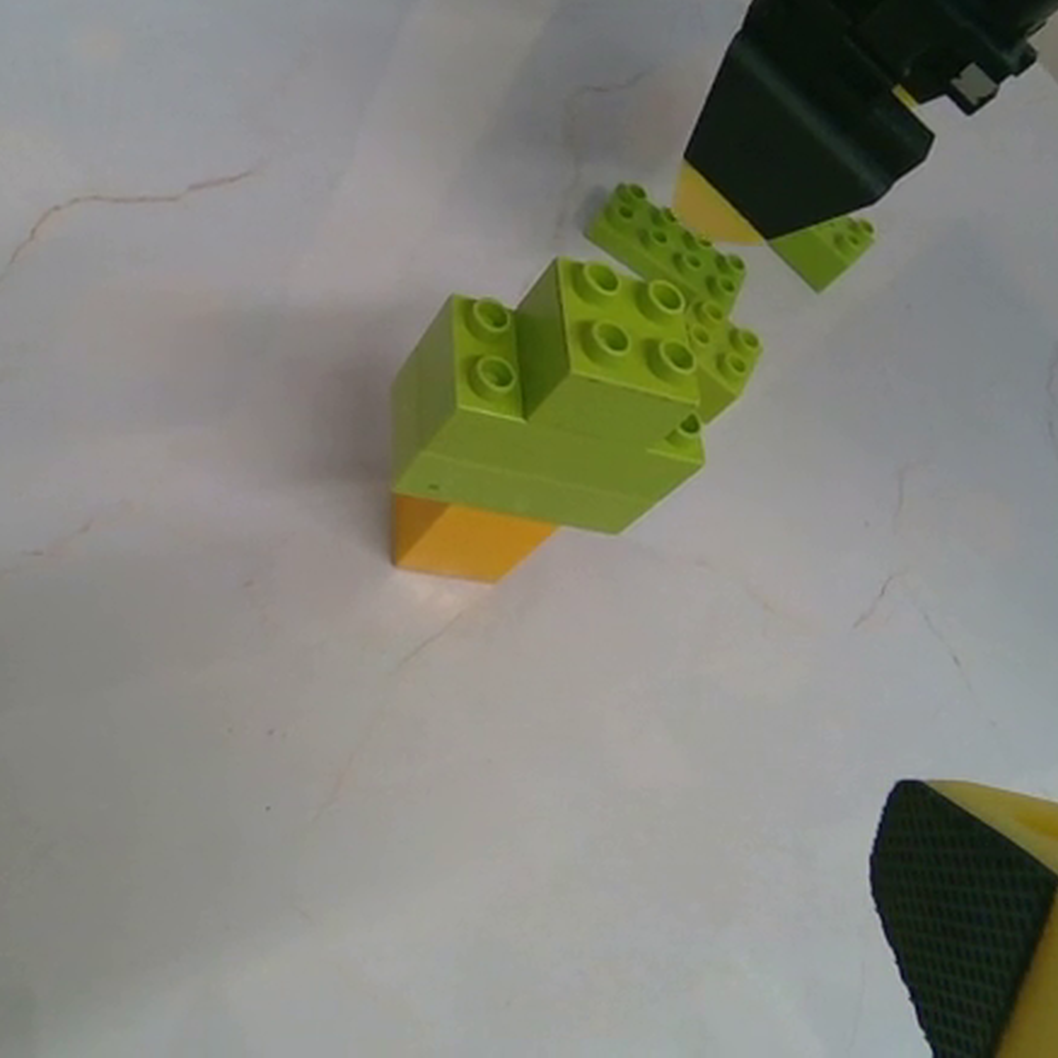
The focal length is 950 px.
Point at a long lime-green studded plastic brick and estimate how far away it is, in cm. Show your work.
Pixel: (634, 230)
Edge pixels: (604, 206), (735, 298)
Span in the image = √((735 - 604)² + (298 - 206)²) = 160 px
Real span ≈ 6.2 cm
Distance = focal length · real span / span in the image = 950 · 6.2 / 160 = 36.8 cm
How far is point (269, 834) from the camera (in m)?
0.212
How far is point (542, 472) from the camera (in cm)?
21.5
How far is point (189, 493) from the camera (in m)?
0.247
